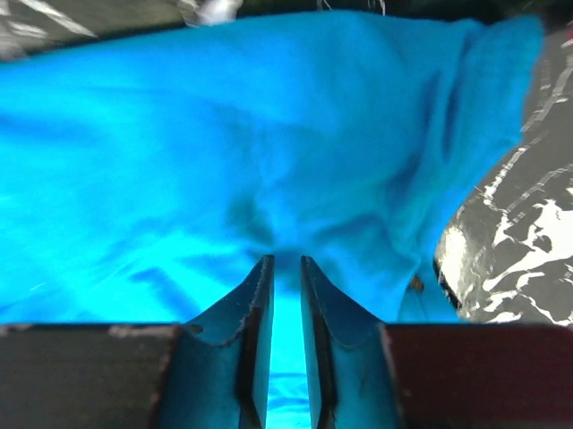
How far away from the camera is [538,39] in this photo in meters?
0.101

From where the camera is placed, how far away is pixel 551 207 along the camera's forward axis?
0.147m

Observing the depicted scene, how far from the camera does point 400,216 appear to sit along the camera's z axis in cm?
14.2

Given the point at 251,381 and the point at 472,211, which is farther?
the point at 472,211

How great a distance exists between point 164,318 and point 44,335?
161mm

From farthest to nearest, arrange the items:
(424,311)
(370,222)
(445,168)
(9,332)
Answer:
(424,311) → (370,222) → (445,168) → (9,332)

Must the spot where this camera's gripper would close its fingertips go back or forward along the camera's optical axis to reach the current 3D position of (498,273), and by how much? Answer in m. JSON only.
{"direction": "forward", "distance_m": 0.025}

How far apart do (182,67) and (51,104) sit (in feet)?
0.156

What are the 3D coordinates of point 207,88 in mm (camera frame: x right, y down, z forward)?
(-27, -42, 113)

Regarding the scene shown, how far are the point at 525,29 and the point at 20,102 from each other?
15.9 centimetres

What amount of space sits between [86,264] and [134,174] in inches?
2.36

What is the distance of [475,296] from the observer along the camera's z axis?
0.612 ft

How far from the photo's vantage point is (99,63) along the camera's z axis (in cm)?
10.9

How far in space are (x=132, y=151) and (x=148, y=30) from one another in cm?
4.2

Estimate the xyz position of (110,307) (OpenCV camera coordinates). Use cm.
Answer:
(-9.4, 4.7, 18.3)

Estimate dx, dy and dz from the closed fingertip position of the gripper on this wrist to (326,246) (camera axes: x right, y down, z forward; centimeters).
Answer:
(1.7, -0.7, 0.3)

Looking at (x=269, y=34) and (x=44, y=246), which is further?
(x=44, y=246)

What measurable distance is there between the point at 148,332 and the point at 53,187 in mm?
131

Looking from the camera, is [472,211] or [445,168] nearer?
[445,168]

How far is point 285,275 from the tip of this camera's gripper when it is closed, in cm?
1.5

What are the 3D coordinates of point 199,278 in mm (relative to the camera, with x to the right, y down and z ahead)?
(-44, 29, 168)

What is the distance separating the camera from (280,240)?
152mm

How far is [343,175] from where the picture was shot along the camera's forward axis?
5.25 inches

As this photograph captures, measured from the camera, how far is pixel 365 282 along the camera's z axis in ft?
0.517

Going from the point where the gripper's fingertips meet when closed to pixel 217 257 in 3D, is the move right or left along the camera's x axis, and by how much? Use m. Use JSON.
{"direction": "left", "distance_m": 0.031}

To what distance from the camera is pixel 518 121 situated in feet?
0.382

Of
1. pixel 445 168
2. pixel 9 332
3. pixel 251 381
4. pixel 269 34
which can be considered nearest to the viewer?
pixel 9 332
